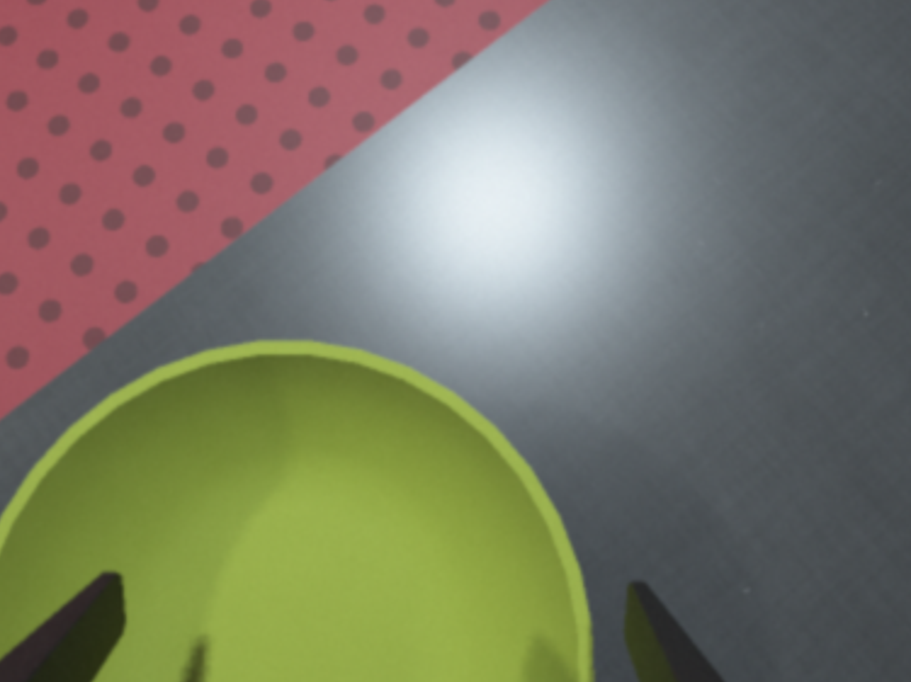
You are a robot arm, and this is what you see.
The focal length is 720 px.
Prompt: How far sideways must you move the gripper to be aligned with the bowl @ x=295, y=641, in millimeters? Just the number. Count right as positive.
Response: -25

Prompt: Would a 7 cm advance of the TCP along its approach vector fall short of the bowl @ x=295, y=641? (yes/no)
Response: No

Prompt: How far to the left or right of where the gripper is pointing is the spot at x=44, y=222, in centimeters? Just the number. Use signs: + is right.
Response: -10.0

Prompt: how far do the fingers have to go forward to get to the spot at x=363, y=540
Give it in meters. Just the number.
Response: 0.055

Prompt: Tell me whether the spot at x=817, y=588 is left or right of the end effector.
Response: right

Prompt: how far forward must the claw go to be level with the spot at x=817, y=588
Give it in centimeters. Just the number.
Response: 5.2

